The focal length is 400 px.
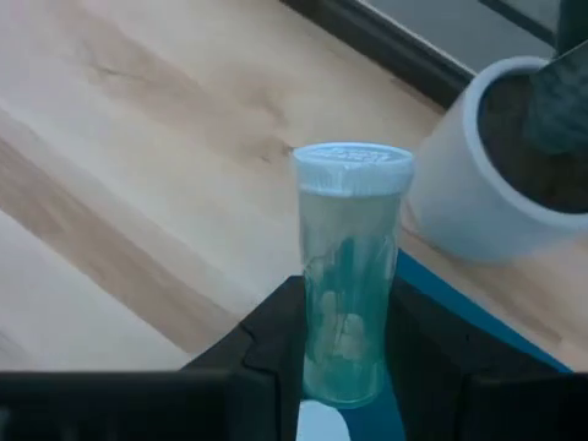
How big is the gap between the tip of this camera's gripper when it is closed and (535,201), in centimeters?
12.2

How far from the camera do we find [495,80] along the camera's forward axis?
19.7 cm

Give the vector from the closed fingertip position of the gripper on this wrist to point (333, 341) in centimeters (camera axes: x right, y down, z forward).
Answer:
(-0.5, 0.9, -1.5)

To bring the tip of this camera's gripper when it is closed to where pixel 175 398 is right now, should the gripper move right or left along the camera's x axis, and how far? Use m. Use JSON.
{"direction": "left", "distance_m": 0.025}

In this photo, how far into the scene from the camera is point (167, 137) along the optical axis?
246mm

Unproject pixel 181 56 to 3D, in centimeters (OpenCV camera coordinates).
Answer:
(-7.5, -10.9, 26.8)

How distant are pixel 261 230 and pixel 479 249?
0.123 metres

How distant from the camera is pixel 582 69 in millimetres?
137

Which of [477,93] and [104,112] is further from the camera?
[104,112]

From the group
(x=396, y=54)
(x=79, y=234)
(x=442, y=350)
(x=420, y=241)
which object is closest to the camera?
(x=442, y=350)

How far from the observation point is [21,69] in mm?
252

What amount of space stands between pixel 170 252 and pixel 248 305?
52 mm

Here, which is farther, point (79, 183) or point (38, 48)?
point (38, 48)

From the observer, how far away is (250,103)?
261 millimetres

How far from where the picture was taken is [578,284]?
0.788ft

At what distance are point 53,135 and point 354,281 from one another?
225 millimetres

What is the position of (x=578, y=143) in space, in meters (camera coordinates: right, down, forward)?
(0.121, -0.033, 0.164)

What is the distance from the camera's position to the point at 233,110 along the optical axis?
0.258m

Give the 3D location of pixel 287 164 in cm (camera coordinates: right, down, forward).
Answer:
(-0.4, -3.4, 24.7)

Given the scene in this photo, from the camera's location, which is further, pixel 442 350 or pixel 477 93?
pixel 477 93

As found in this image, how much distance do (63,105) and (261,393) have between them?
0.257 meters

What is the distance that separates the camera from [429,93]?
0.905 feet

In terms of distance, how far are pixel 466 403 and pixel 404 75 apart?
26.0cm

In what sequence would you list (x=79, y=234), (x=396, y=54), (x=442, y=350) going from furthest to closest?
(x=396, y=54)
(x=79, y=234)
(x=442, y=350)

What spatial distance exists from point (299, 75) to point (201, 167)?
95 mm

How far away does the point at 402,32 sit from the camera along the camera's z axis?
27.3 cm

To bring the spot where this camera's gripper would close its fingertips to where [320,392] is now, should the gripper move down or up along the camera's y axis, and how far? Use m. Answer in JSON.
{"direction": "down", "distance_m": 0.024}
